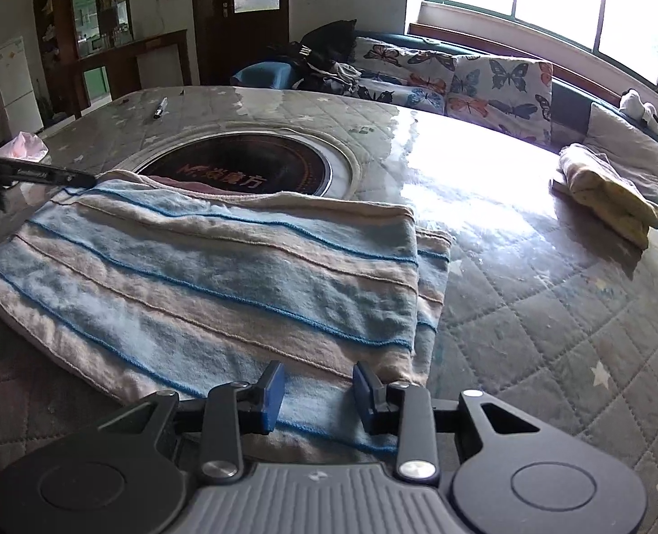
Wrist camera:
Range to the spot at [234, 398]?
I'd say 84 mm.
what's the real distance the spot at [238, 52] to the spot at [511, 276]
Around 2692 mm, point to point.
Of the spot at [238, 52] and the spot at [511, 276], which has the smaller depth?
The spot at [511, 276] is in front.
